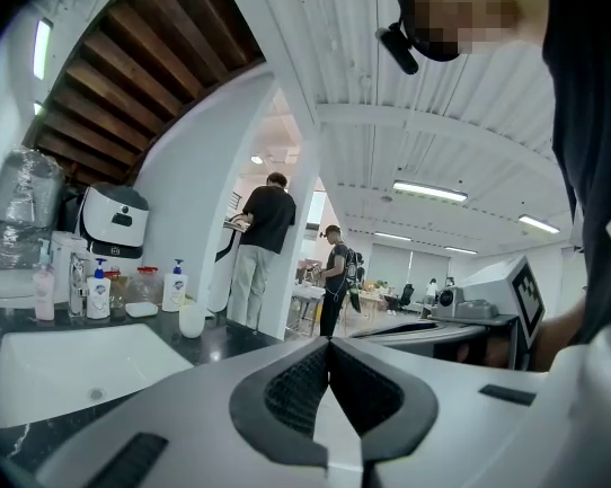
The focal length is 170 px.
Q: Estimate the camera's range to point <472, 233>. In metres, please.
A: 3.5
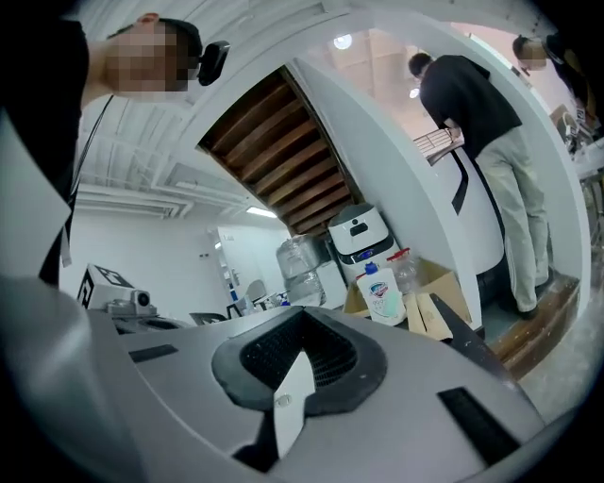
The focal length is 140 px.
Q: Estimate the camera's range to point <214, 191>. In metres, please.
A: 2.0
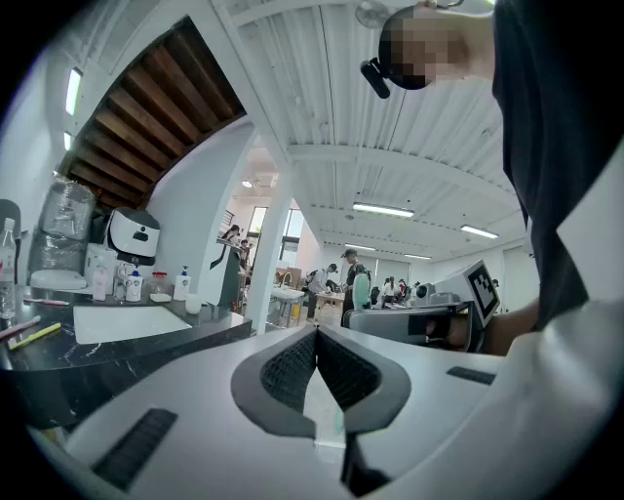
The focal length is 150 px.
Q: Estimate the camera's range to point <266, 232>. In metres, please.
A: 2.0
